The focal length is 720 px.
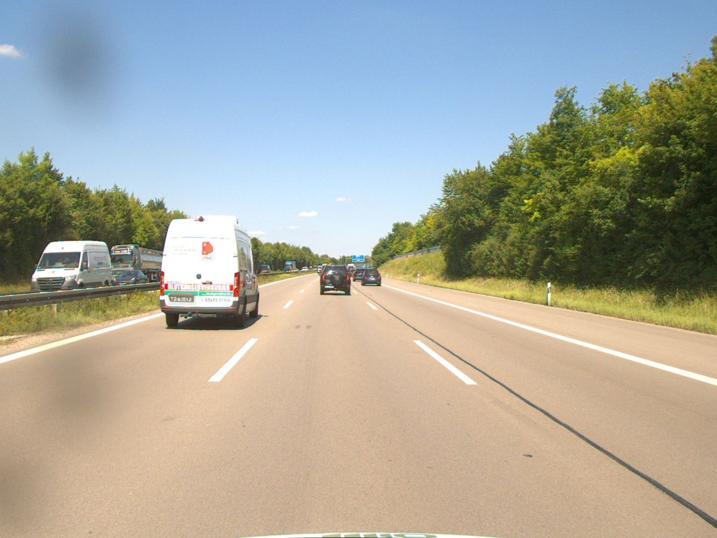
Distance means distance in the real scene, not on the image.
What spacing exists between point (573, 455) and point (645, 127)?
84.9 feet

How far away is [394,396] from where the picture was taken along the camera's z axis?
8762 mm

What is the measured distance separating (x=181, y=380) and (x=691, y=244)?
931 inches

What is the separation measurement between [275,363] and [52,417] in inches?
181

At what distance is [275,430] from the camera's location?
6875 millimetres

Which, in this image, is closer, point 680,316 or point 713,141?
point 680,316

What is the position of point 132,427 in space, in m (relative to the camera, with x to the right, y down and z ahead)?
(-2.16, 1.44, 6.88)

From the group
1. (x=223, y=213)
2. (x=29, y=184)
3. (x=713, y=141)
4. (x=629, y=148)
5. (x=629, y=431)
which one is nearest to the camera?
(x=629, y=431)

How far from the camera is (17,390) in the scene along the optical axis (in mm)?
8759

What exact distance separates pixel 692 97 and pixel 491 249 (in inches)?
1288

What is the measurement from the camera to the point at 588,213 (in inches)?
1539

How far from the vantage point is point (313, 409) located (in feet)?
25.9

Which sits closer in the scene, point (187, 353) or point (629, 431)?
point (629, 431)

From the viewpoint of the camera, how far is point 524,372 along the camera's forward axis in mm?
10924

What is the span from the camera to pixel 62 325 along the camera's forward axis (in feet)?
57.0

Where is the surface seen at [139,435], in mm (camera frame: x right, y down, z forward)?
(-2007, 1453, 6594)

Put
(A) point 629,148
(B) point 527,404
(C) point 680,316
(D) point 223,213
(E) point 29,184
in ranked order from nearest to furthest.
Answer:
(B) point 527,404
(D) point 223,213
(C) point 680,316
(A) point 629,148
(E) point 29,184

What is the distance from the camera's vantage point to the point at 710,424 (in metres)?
7.45

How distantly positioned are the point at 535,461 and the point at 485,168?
205ft

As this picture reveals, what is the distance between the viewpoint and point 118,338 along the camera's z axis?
49.7ft

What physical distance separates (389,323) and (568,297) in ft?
46.8

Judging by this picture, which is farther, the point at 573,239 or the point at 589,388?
the point at 573,239

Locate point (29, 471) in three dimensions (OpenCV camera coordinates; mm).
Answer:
(-2441, 1431, 5315)
